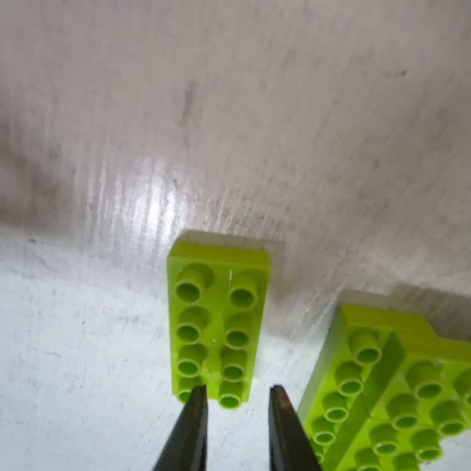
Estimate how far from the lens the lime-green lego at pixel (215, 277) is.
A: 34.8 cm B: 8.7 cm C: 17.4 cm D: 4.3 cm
B: 8.7 cm
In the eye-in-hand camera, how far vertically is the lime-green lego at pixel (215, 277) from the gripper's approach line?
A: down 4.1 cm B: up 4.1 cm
B: up 4.1 cm
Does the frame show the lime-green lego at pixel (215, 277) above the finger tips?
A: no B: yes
B: yes
